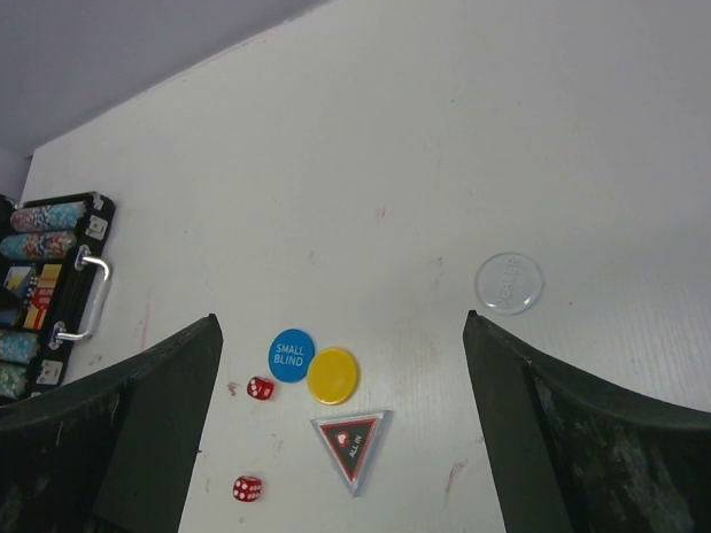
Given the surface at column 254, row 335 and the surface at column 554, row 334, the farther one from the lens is the surface at column 254, row 335.
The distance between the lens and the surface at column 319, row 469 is 14.9 in.
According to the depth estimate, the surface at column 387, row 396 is 14.6 in from the camera.
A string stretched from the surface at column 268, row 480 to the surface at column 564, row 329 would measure 11.0 in.
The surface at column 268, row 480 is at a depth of 15.7 in.
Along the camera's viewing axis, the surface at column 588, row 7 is 15.6 in out.
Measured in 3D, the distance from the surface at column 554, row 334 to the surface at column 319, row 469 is 8.6 in.
